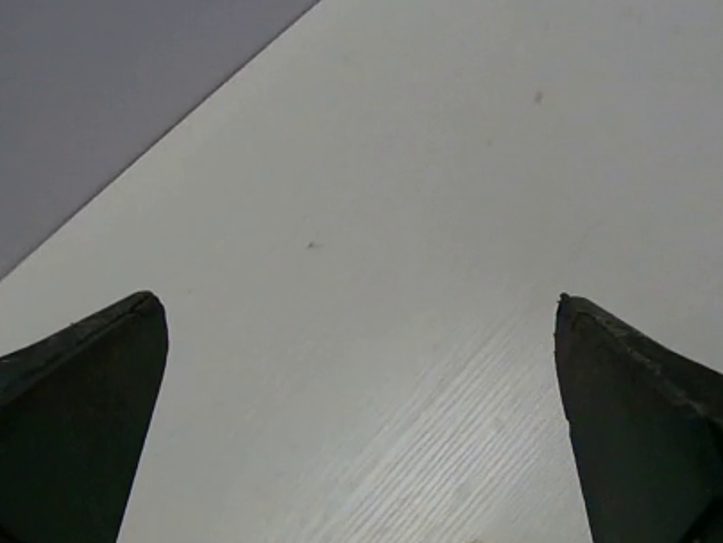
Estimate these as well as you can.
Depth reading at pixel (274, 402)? 45.6 cm
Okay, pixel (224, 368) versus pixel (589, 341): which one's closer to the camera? pixel (589, 341)
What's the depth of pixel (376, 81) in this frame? 56.4 cm
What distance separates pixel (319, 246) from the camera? 50.2 cm
